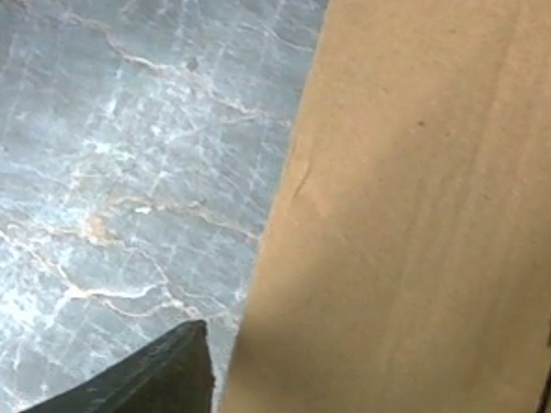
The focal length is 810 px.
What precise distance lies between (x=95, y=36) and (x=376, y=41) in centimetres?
22.9

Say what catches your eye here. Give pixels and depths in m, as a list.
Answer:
- paper box [468,226]: 0.127 m

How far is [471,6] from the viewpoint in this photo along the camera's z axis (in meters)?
0.128

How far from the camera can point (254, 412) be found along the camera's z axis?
0.151 meters

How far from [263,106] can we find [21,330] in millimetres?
136

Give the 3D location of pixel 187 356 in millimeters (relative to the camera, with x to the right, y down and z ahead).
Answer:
(-14, 25, 135)

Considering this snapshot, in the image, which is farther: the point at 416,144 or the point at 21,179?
the point at 21,179

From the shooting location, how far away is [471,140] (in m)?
0.127

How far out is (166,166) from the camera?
34.3 centimetres

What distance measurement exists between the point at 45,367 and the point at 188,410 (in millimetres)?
232

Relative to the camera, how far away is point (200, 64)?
34.0cm

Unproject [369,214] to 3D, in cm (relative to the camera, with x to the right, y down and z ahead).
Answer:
(1.7, 0.1, 13.7)

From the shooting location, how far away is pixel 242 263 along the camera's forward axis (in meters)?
0.340

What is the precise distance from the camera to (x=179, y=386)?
0.131m

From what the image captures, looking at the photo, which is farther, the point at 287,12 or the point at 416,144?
the point at 287,12

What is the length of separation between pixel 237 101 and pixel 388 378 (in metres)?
0.215

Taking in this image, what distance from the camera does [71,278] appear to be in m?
0.349
